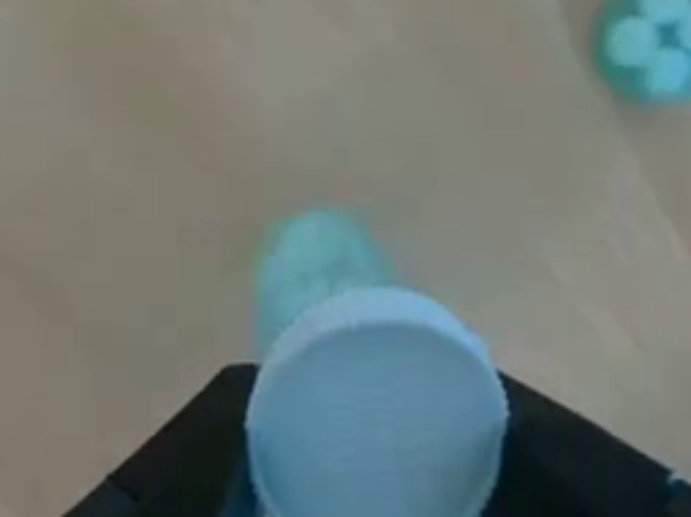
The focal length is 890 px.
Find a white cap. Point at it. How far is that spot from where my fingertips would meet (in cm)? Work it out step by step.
Where the fingertips would meet: pixel (348, 423), depth ≈ 10.9 cm
White cap: pixel (376, 412), depth ≈ 8.5 cm
Ahead = object depth − fingertip depth = 8.5 − 10.9 = -2.4 cm
Right of the fingertips ≈ 0.0 cm
Down from the fingertips ≈ -0.5 cm
Distance = √(ahead² + right² + down²) = √((-2.4)² + 0.0² + (-0.5)²) = 2.5 cm
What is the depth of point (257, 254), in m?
0.151
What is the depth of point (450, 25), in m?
0.149
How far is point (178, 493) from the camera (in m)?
0.073
